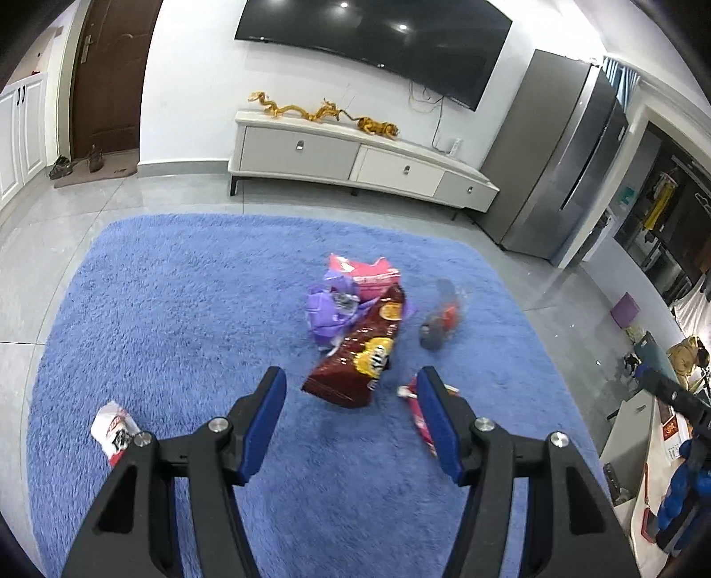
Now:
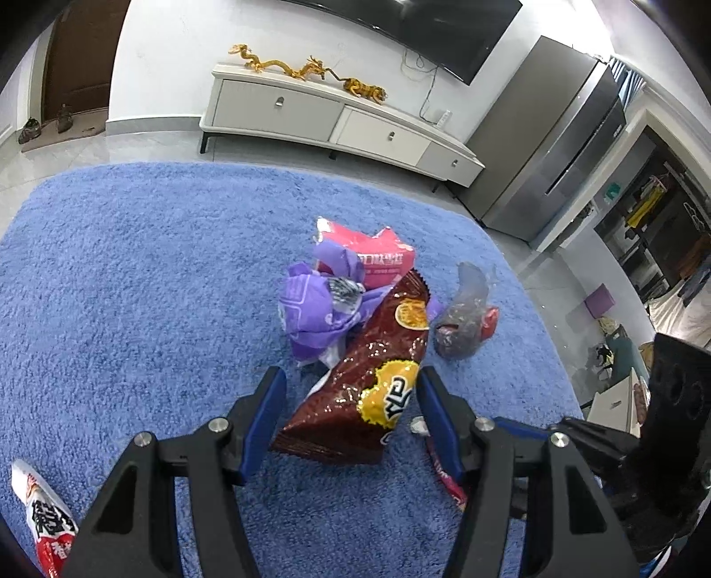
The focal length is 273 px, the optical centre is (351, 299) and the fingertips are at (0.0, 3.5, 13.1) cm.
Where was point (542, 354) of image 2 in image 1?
[529, 352]
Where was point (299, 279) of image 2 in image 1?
[316, 296]
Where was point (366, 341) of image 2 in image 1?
[360, 328]
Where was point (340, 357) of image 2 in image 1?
[343, 337]
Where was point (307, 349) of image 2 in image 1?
[323, 338]
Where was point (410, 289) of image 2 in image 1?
[393, 296]
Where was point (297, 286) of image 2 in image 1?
[315, 300]
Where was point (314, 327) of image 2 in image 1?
[327, 324]
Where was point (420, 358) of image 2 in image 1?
[394, 337]
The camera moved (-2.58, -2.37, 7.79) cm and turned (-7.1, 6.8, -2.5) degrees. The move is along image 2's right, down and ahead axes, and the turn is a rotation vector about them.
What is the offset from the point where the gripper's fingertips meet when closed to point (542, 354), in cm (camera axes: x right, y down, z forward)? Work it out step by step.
Same point in image 1: (529, 352)
Lens distortion: too large to triangulate
Depth ~ 25.3 cm
Right of the camera ~ 21.9 cm
Down from the camera ~ 6.3 cm
Offset = (right, down, depth) - fingertips = (21.9, 6.3, 25.3) - (0.0, 3.5, 13.1) = (21.9, 2.8, 12.2) cm
Between the fingers? no
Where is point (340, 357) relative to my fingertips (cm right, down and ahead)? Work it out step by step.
Same point in image 1: (343, 337)
Lens distortion: small
With the camera's turn undone = (343, 337) rotated by (7.1, -6.8, 2.5) degrees = (310, 302)
Disparity in y = 302 - 357 = -55 px
Pixels from centre = 302 - 299 = 3 px
Depth = (focal length * move down - pixels from centre * move ahead) / disparity = (273 * (-2.37) - 3 * 7.79) / (-55) = (-647.01 - 23.37) / (-55) = -670.38 / (-55) = 12.2 cm
Right of the camera = (x - centre x) * depth / focal length = (340 - 351) * 12.2 / 273 = -0.5 cm
Down from the camera = (y - centre y) * depth / focal length = (357 - 299) * 12.2 / 273 = 2.6 cm
Offset = (right, down, depth) - fingertips = (-0.5, 2.6, 12.2) - (0.0, 3.5, 13.1) = (-0.5, -0.9, -0.9) cm
Between the fingers? maybe
